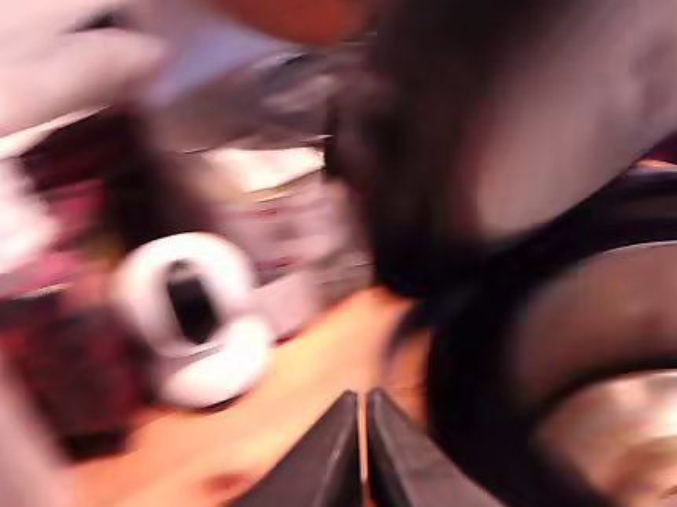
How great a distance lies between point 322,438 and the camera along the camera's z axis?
0.357ft

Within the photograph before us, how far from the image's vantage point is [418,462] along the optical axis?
100 millimetres

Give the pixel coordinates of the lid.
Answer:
[611, 60]

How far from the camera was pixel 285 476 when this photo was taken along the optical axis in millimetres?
97

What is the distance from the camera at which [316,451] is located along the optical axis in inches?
4.11
